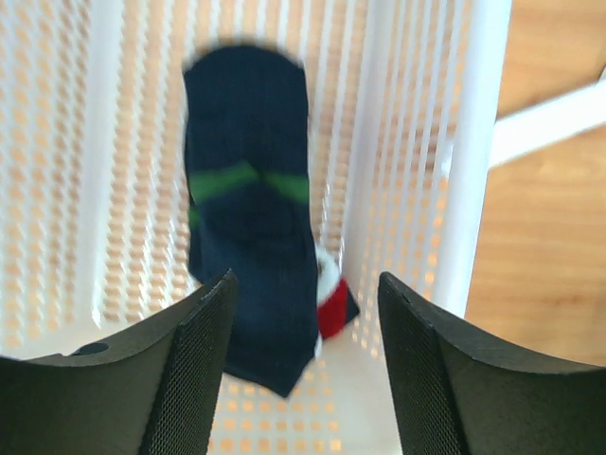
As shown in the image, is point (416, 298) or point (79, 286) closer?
point (416, 298)

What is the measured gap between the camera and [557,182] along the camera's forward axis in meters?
0.305

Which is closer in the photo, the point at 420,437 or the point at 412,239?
the point at 420,437

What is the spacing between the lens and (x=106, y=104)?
25.2 centimetres

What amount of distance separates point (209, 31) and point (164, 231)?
14.5 cm

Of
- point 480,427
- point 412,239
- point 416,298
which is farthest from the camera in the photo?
point 412,239

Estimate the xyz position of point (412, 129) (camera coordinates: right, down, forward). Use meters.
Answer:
(0.065, -0.063, 0.231)

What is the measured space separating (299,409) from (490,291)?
7.32 inches

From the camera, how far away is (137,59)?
0.252 m

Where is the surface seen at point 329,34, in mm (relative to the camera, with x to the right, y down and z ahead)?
(14, -142, 266)

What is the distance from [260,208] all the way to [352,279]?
0.293ft

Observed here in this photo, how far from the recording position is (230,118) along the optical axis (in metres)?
0.250

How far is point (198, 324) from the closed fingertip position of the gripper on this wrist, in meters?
0.060

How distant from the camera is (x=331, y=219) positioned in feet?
0.926

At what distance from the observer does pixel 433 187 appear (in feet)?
0.686

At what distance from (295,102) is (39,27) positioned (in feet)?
0.499

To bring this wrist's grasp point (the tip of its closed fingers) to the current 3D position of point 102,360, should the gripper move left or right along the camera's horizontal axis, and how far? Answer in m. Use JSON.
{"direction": "left", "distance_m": 0.033}

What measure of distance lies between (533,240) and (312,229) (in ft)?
0.616

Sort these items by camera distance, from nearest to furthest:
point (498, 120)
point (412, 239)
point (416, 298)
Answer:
1. point (416, 298)
2. point (412, 239)
3. point (498, 120)

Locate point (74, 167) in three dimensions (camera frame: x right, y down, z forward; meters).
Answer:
(-0.154, -0.041, 0.239)

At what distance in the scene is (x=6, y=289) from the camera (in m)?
0.202

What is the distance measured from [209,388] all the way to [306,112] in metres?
0.201

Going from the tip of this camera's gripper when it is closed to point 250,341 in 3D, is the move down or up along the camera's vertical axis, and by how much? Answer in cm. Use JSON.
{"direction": "down", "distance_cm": 5.0}

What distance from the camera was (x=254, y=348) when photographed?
23.5 cm

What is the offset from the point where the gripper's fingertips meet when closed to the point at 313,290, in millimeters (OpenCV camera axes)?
(4, 19, 91)

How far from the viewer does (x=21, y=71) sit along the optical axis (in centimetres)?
19.4

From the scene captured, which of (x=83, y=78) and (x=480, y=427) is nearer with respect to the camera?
(x=480, y=427)
